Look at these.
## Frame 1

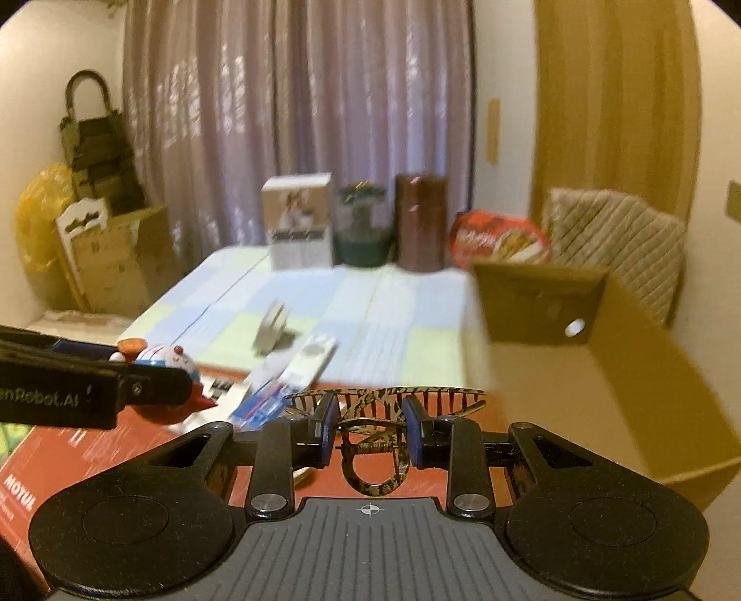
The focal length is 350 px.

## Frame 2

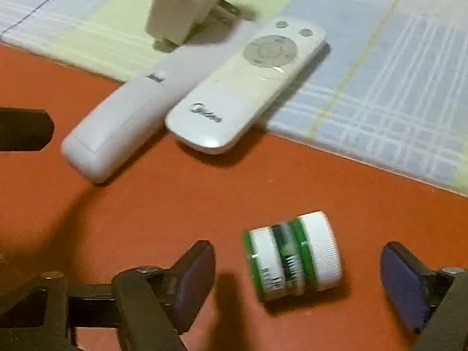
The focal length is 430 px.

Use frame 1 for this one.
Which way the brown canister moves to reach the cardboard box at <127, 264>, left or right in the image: left.
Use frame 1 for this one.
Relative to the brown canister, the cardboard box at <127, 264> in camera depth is farther.
